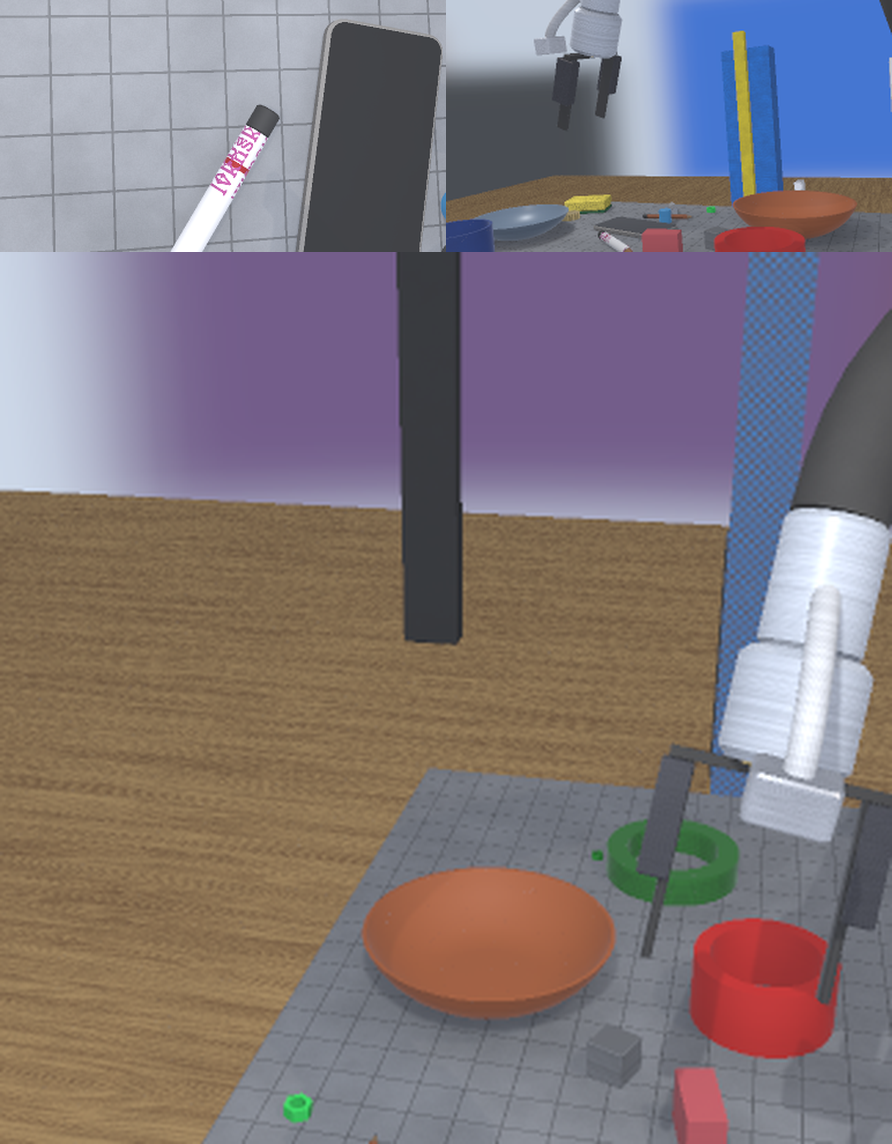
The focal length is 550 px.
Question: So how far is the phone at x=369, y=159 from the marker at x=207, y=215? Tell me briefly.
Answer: Somewhere around 93 millimeters.

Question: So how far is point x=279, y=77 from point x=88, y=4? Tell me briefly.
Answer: Somewhere around 108 millimeters.

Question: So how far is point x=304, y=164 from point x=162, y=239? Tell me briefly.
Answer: Somewhere around 85 millimeters.

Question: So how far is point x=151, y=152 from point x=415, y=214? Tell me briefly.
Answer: Somewhere around 147 millimeters.

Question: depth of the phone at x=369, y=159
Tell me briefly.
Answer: Looks like 299 millimeters.

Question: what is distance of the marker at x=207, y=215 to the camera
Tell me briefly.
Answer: Depth: 279 millimeters.

